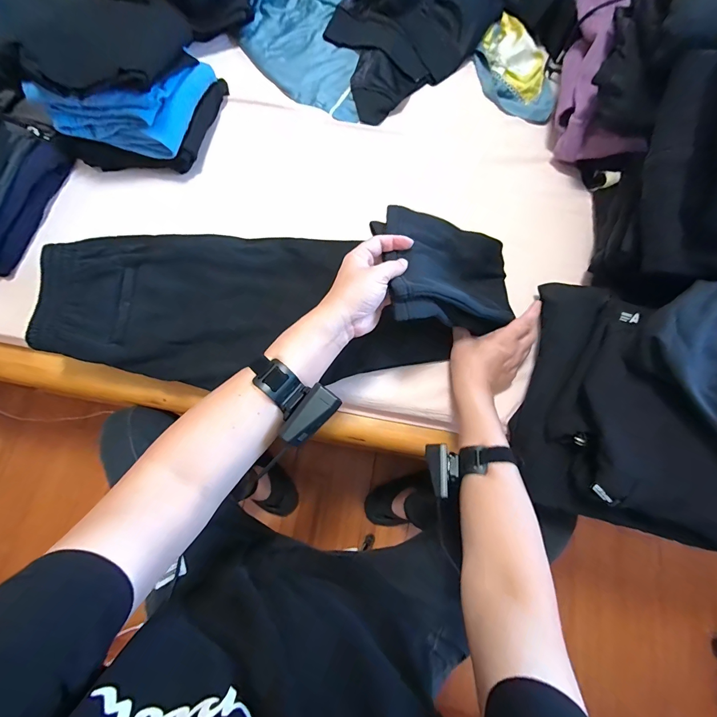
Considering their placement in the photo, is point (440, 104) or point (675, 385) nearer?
point (675, 385)

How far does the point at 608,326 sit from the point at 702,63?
0.342 meters

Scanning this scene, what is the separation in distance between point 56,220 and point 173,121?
0.904 ft

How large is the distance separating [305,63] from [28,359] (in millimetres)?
788

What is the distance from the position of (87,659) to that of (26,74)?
76.0cm

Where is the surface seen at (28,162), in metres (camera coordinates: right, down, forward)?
(-0.562, -0.334, 0.569)

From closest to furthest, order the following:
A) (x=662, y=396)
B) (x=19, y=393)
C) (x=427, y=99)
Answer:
(x=662, y=396)
(x=427, y=99)
(x=19, y=393)

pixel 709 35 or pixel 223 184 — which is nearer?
pixel 709 35

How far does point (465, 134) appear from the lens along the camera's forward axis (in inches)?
27.36

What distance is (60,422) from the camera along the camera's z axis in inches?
40.73

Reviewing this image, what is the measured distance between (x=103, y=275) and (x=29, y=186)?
0.800ft

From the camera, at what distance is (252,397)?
1.130 ft

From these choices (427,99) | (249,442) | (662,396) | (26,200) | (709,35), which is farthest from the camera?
(427,99)

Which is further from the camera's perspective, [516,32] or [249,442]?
[516,32]

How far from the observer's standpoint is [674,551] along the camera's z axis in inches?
38.02

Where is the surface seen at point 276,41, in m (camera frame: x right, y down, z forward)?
(-0.183, -0.703, 0.741)

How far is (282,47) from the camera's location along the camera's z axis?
2.409ft

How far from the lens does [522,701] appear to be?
0.237 metres

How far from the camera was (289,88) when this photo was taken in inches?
27.57

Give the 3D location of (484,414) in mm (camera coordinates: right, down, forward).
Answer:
(165, 73, 434)

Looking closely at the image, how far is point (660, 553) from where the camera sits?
0.970 meters

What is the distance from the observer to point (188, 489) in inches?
11.75

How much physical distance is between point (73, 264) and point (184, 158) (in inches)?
11.22
